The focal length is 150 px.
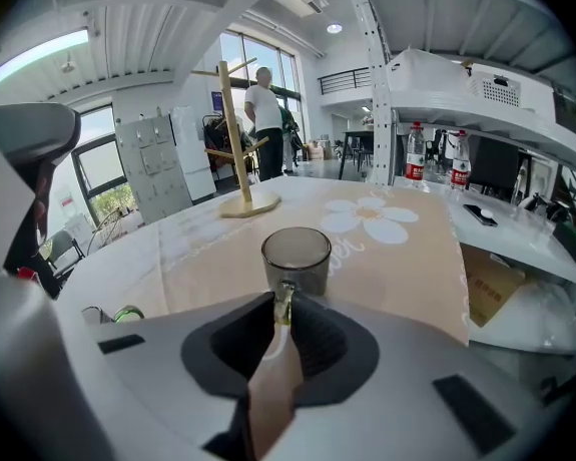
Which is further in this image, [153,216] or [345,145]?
[153,216]

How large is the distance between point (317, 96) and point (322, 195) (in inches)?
289.01

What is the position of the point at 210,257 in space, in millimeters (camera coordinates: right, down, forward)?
(-110, 39, 201)

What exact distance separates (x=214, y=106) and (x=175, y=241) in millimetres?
3830

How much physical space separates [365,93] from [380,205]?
7168 millimetres

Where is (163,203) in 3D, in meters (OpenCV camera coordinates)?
(-2.104, -0.425, 2.090)

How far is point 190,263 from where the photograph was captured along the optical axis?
192 mm

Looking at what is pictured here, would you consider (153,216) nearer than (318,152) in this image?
Yes

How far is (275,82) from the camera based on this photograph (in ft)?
12.625

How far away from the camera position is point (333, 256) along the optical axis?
0.176 m

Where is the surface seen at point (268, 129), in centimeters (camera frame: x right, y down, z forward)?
(-21.0, -114.2, 149.9)

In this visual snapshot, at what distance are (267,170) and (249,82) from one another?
3844 millimetres

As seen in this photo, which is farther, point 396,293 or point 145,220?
point 145,220

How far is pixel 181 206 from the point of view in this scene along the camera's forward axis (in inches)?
92.82

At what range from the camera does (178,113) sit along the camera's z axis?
1770 mm

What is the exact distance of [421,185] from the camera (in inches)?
23.85

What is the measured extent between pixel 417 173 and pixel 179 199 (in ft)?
10.126

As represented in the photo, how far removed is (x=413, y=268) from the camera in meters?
0.137

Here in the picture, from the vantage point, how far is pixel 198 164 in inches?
91.13

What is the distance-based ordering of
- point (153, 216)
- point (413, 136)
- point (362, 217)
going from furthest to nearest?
1. point (153, 216)
2. point (413, 136)
3. point (362, 217)

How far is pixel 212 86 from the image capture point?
7.571 feet

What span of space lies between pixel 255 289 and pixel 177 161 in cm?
293.8

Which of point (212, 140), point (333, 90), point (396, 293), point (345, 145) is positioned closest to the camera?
point (396, 293)
